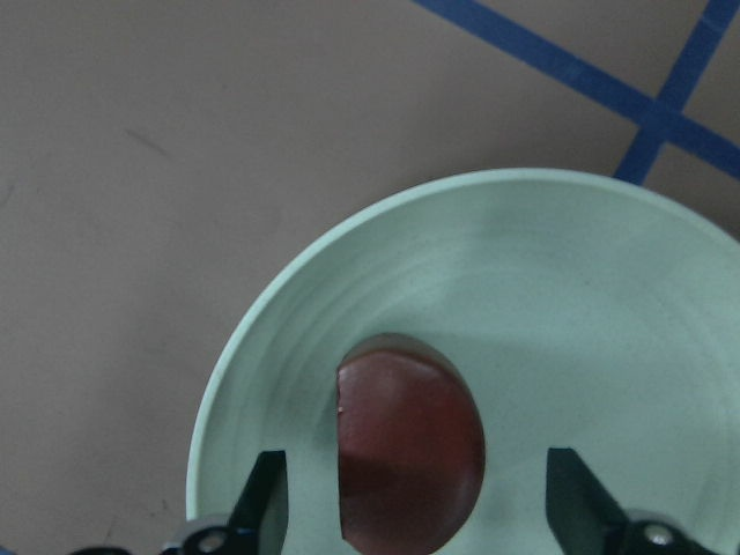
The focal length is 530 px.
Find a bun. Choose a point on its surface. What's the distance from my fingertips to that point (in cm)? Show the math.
Where the fingertips would meet: at (414, 471), depth ~ 16.0 cm
Bun: at (412, 450), depth ~ 15.4 cm
Forward = object depth - fingertip depth = 15.4 - 16.0 = -0.6 cm
Right of the fingertips ~ -0.1 cm
Down from the fingertips ~ -0.8 cm
Total distance = sqrt(forward**2 + right**2 + down**2) = sqrt((-0.6)**2 + (-0.1)**2 + (-0.8)**2) = 1.0 cm
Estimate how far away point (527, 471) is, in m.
0.18
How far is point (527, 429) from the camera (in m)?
0.18
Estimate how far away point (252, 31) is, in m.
0.17
